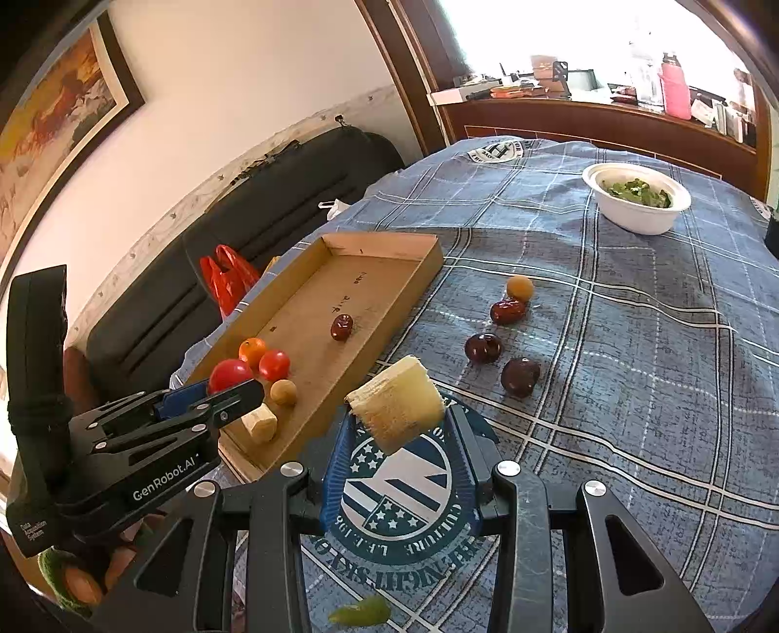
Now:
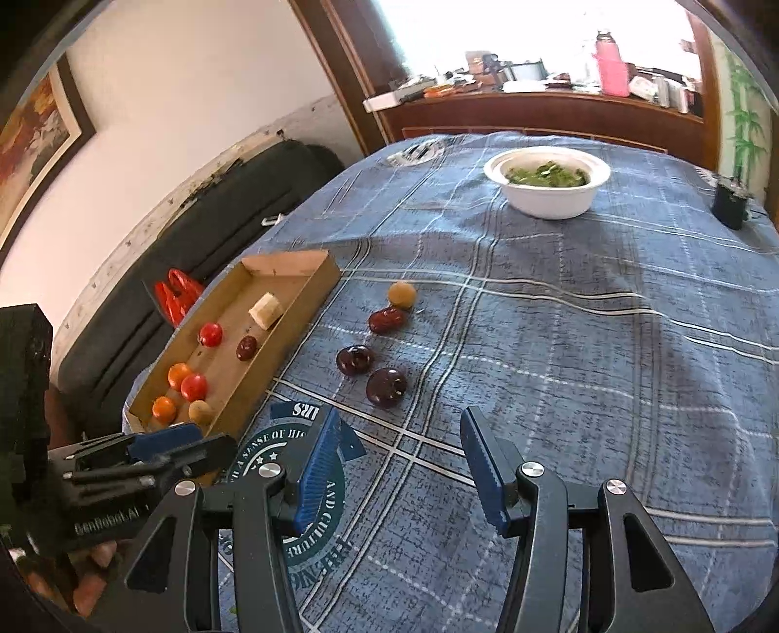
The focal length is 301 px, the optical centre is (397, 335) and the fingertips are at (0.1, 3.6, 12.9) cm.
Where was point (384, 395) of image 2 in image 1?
[521, 384]
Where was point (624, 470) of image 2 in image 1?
[713, 458]
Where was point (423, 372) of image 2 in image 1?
[553, 364]
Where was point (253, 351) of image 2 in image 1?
[349, 331]
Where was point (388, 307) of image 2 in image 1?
[508, 299]
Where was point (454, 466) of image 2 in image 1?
[591, 452]
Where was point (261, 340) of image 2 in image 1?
[361, 319]
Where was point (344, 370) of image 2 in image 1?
[473, 357]
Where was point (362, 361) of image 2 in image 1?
[493, 349]
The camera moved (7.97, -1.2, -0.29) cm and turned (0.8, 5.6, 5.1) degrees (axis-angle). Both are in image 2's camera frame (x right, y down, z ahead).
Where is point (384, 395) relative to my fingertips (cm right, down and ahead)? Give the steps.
Match in image 1: (521, 384)
Lens distortion: too large to triangulate
Depth by eye ~ 20.4 cm
Right of the camera = (x - centre x) * depth / focal length = (384 - 397) * 20.4 / 301 = -0.9 cm
Down from the camera = (y - centre y) * depth / focal length = (395 - 335) * 20.4 / 301 = 4.1 cm
Offset = (right, down, depth) - fingertips = (-0.9, 4.1, 20.4) - (0.1, 3.6, 12.9) = (-1.0, 0.5, 7.5) cm
Is that point where the fingertips would close? no
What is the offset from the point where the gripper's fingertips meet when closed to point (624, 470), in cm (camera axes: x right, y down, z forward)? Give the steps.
Match in image 1: (713, 458)
Lens distortion: too large to triangulate
Depth by eye ~ 12.5 cm
Right of the camera ~ 13.4 cm
Down from the camera ~ 8.0 cm
Offset = (right, down, depth) - fingertips = (13.4, 8.0, 12.5) - (0.1, 3.6, 12.9) = (13.3, 4.4, -0.4) cm
Is that point where the fingertips would close? no
